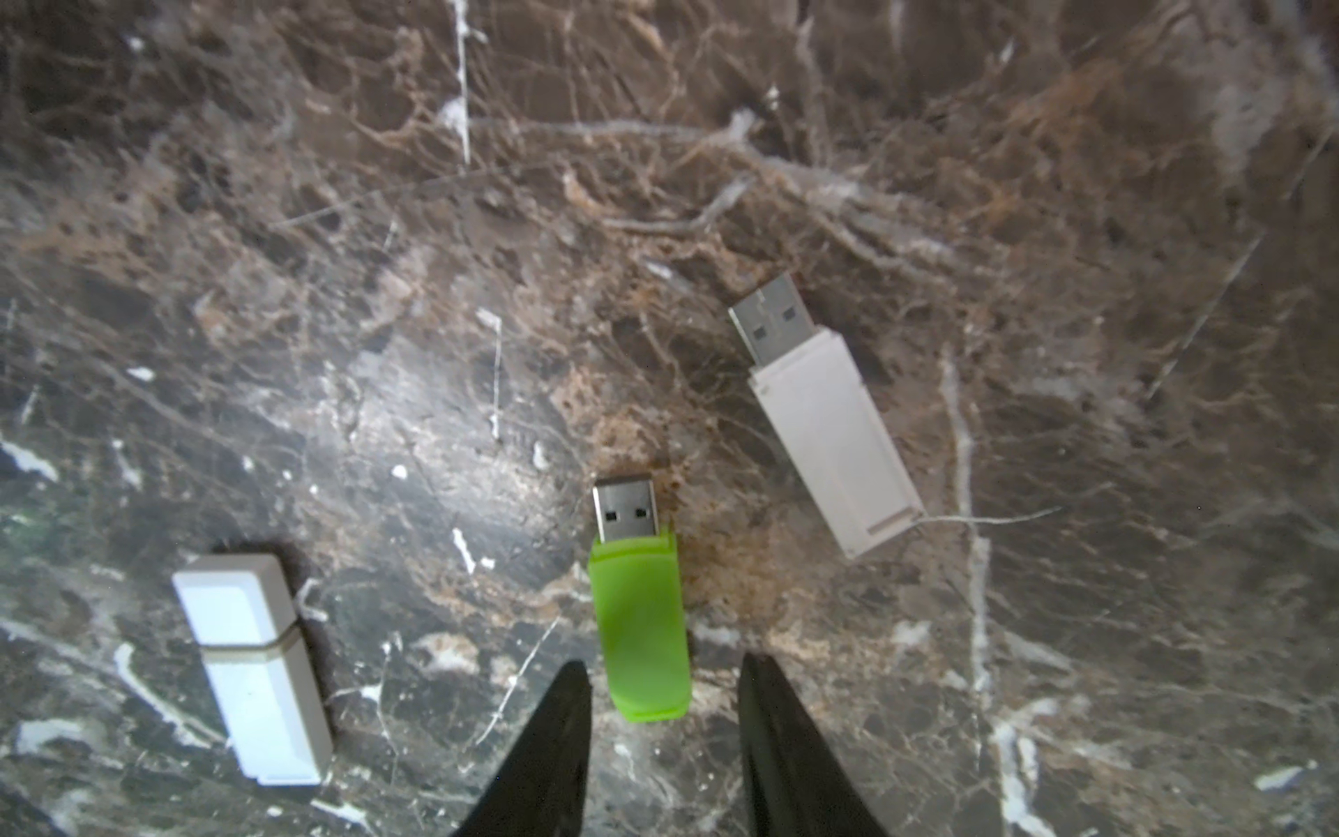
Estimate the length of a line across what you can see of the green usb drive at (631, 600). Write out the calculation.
Physical span ≈ 1.8 cm
Opposite edges: (593, 604), (681, 595)
Span in the image = √((681 − 593)² + (604 − 595)²) = 88 px
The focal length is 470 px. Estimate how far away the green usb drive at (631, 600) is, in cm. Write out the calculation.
Depth = focal length × physical span / span in the image = 470 × 1.8 / 88 = 9.6 cm
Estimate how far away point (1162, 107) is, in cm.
8.0
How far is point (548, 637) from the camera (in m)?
0.110
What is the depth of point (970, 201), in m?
0.084
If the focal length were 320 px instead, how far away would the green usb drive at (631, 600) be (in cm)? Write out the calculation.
Depth = focal length × physical span / span in the image = 320 × 1.8 / 88 = 6.5 cm
